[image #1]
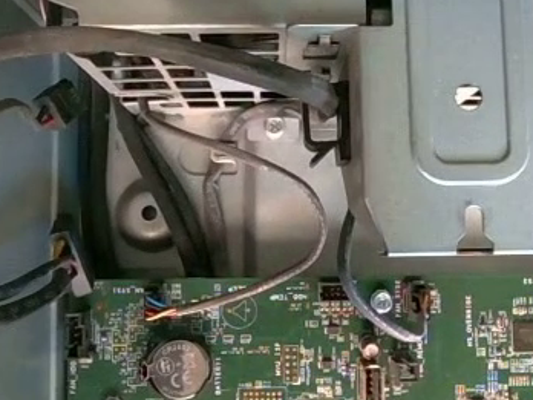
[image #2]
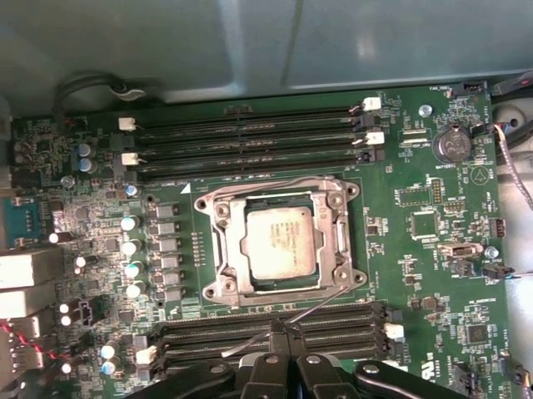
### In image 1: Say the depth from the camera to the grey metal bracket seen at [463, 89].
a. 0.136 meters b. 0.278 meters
a

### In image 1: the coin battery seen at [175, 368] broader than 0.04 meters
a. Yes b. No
b

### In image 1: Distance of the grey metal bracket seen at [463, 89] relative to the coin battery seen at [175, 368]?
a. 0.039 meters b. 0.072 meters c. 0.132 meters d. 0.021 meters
c

